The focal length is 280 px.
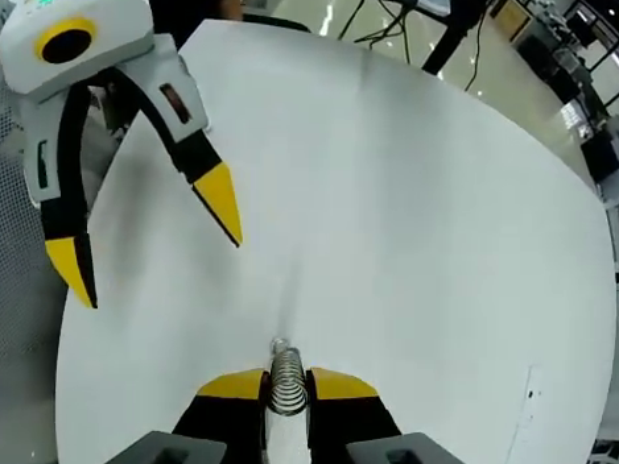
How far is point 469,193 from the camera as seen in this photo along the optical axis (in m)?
0.321

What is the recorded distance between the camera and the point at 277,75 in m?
0.312

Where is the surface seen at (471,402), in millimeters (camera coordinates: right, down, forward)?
(192, 185, 235)

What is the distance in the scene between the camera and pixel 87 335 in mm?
176

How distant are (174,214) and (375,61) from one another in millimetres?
363

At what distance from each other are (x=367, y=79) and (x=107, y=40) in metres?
0.343

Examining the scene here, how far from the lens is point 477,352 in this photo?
0.255m

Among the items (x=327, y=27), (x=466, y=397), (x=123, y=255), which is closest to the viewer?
(x=123, y=255)

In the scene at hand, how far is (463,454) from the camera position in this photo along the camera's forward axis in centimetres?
21.3

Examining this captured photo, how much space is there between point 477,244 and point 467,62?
8.755 feet

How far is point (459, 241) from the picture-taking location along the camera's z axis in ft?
0.958

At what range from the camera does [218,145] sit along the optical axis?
26.2 cm

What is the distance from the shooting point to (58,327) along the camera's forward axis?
7.67 inches

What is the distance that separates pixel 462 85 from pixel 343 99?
6.896 feet

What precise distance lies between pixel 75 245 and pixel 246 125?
21.2cm

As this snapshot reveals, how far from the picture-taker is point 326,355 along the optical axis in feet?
0.725

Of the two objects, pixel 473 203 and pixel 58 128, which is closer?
pixel 58 128

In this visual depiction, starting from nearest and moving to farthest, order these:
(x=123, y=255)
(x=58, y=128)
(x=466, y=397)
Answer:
(x=58, y=128) → (x=123, y=255) → (x=466, y=397)

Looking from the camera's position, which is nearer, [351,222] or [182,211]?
[182,211]

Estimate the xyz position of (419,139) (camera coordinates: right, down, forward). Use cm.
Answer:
(14.2, -12.0, 32.8)

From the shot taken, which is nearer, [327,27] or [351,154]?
[351,154]

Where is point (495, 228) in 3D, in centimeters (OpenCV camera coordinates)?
(25.0, -0.9, 31.6)

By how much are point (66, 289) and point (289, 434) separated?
269 mm
